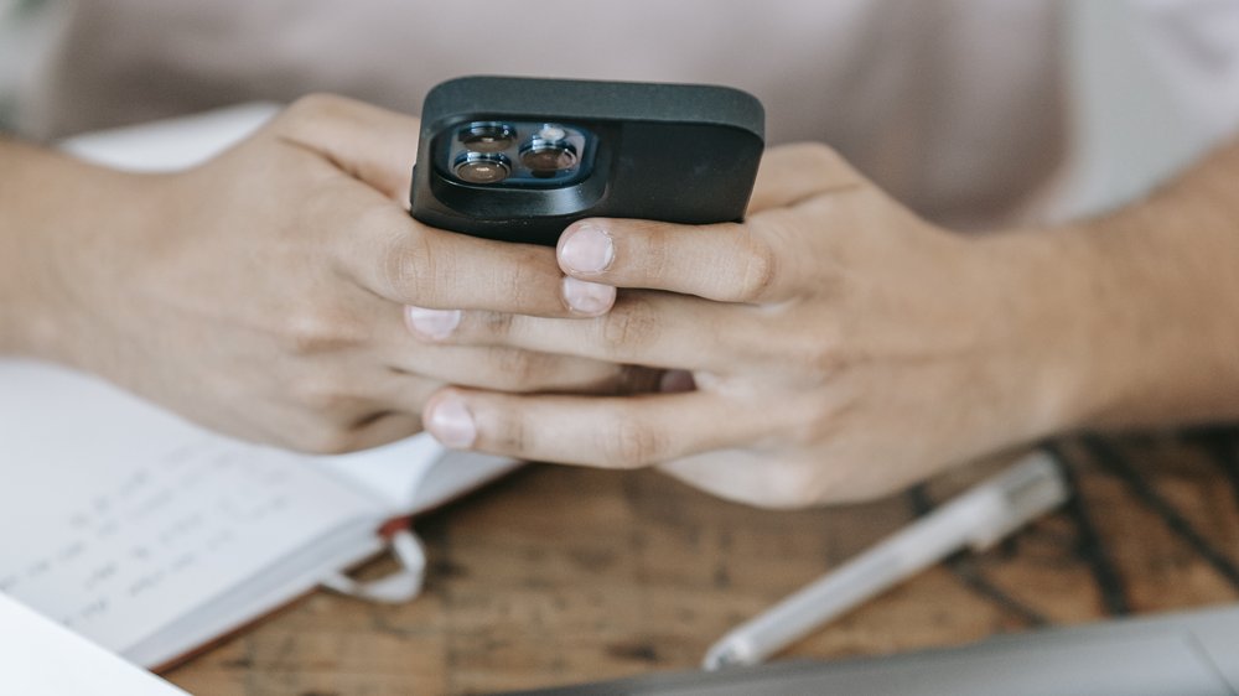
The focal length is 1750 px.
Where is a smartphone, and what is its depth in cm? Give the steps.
Pixel: (581, 154)
Edges: (418, 161), (762, 146)
Size in pixels = √((762 − 418)² + (161 − 146)²) = 344 px
True size ≈ 7.3 cm
Distance from the camera = focal length × true size / size in pixels = 1750 × 7.3 / 344 = 37.1 cm
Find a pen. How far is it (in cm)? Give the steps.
Pixel: (901, 557)
Edges: (705, 666), (1059, 473)
Size in pixels = √((1059 − 705)² + (666 − 473)²) = 403 px
True size ≈ 11.5 cm
Distance from the camera = focal length × true size / size in pixels = 1750 × 11.5 / 403 = 49.9 cm
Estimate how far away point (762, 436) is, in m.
0.456
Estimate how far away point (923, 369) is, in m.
0.481
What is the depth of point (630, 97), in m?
0.356
